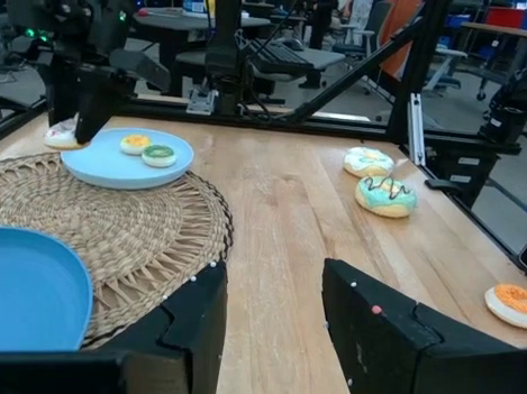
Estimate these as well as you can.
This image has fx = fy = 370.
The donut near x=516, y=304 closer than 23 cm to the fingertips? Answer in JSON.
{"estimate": false}
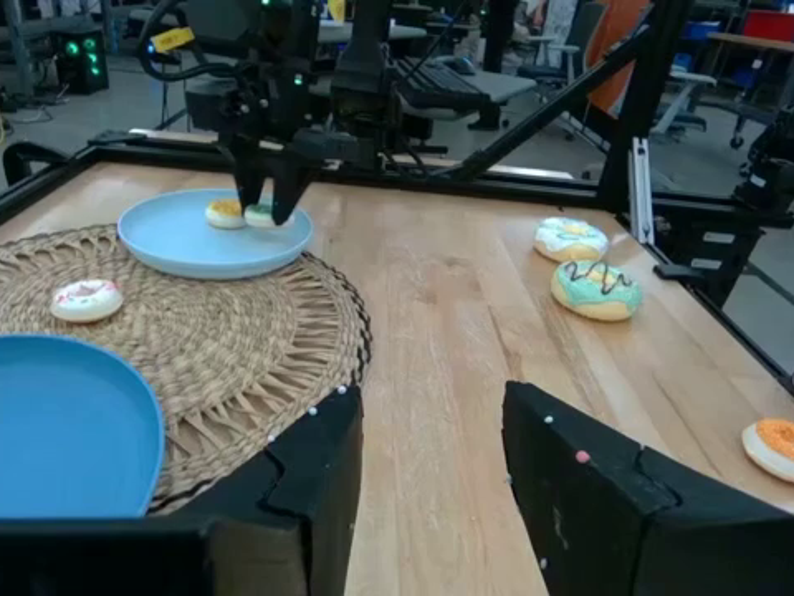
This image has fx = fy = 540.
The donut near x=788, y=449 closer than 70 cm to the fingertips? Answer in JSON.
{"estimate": true}
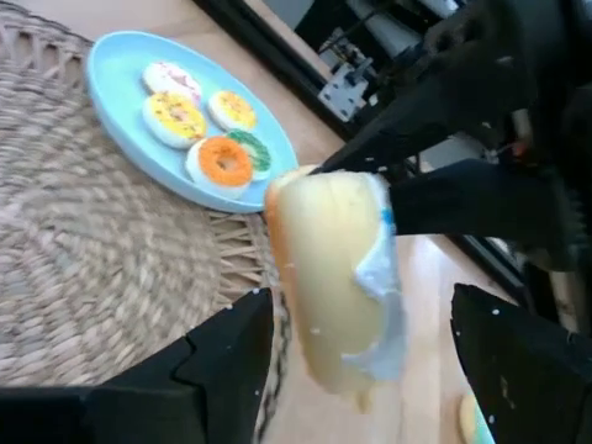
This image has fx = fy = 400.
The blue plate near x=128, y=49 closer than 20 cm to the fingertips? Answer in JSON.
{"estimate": false}
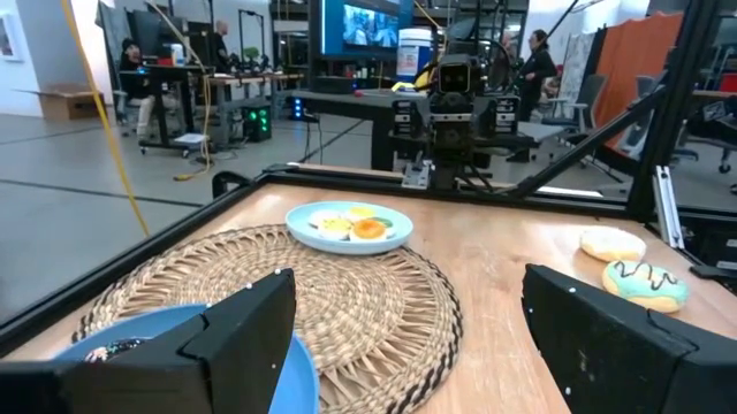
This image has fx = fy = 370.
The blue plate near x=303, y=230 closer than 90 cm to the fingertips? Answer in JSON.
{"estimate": true}
